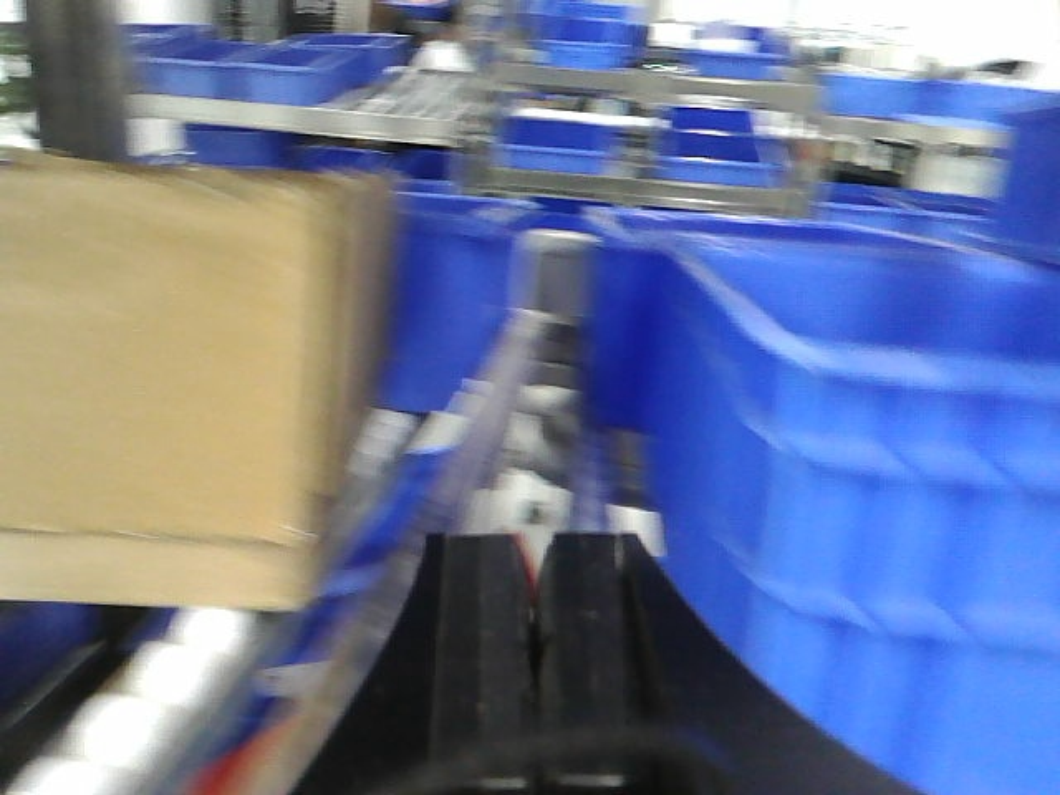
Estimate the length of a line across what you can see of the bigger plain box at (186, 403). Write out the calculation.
Physical size ≈ 20.2 cm
Edge pixels: (177, 604), (197, 169)
Size in the image = √((197 - 177)² + (604 - 169)²) = 435 px
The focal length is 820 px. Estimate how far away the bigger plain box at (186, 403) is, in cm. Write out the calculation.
Distance from the camera = focal length · physical size / size in the image = 820 · 20.2 / 435 = 38.1 cm
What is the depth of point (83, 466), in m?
0.37
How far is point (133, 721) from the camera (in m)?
0.32
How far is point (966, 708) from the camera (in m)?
0.27
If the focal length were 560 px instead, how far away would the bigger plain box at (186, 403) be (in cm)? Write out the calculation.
Distance from the camera = focal length · physical size / size in the image = 560 · 20.2 / 435 = 26.0 cm
